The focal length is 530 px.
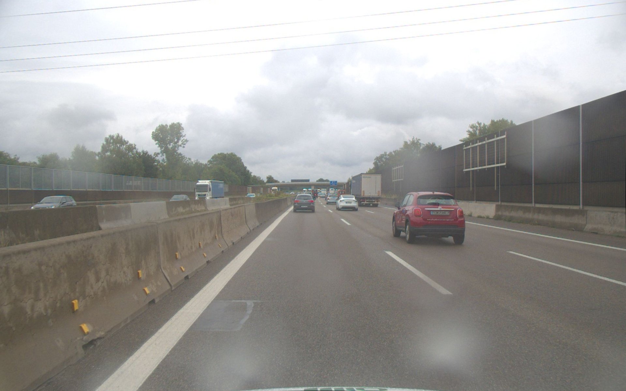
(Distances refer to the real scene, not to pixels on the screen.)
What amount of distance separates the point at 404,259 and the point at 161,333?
7461 mm

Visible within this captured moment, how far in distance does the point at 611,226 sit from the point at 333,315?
20.4m

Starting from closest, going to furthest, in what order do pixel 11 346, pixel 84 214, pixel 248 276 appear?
pixel 11 346 → pixel 248 276 → pixel 84 214

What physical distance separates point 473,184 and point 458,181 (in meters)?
4.74

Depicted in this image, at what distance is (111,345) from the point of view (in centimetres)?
516

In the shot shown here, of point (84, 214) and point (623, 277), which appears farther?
point (84, 214)

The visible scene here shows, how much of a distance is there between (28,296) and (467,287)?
21.1 feet

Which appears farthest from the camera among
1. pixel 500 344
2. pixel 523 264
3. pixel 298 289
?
pixel 523 264

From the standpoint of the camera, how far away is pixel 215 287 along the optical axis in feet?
27.1

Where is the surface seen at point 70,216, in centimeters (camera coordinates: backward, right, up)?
(-1741, -819, -75)

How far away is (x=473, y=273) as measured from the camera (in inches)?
394

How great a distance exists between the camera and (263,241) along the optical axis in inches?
630

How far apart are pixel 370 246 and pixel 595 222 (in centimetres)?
1452

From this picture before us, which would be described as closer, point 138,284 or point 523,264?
point 138,284

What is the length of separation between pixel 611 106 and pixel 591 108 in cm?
176

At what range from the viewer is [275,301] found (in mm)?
7205

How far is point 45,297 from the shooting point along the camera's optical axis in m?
4.39

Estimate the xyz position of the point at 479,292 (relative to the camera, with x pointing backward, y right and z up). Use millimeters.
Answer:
(-8068, 2470, -1468)

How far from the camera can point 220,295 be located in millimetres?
7670

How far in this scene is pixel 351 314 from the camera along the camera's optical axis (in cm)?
653

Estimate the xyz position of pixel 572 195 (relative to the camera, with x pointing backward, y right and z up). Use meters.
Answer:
(-29.51, 14.25, -0.14)

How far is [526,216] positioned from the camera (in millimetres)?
31601

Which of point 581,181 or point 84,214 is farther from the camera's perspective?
point 581,181
